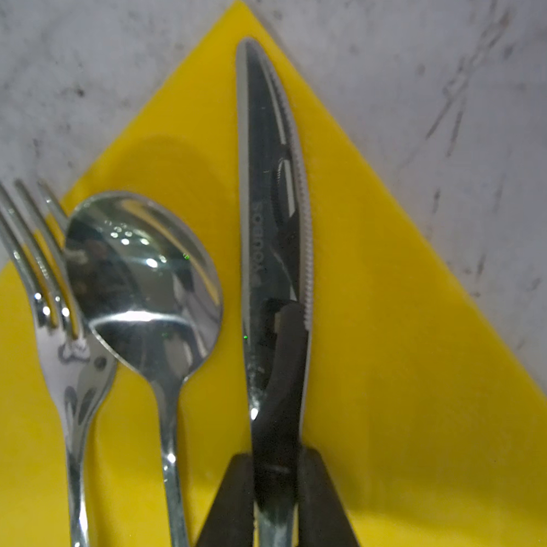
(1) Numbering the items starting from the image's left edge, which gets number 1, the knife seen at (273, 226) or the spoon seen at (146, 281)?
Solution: the spoon
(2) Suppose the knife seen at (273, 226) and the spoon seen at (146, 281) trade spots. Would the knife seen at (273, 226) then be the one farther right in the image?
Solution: no
